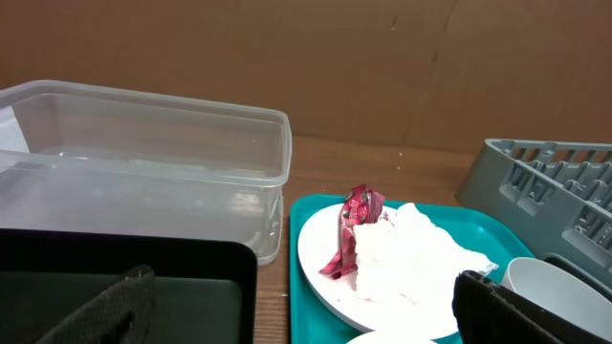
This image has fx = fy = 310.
<question>Is the red wrapper to the gripper's left or to its right?</question>
<answer>right</answer>
<question>Are my fingertips within 26 centimeters of the teal tray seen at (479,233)? (Y/N)</question>
<answer>N.</answer>
<question>Is the gripper going to be short of the big white plate seen at (427,321) even after moving 8 centimeters in the direction it points? (Y/N)</question>
<answer>Y.</answer>
<question>Before approaching the big white plate seen at (427,321), how far must I move horizontally and vertically to be lined up? I need it in cm. Number only. Positive means right and down.</question>
<answer>[+11.1, +17.4]</answer>
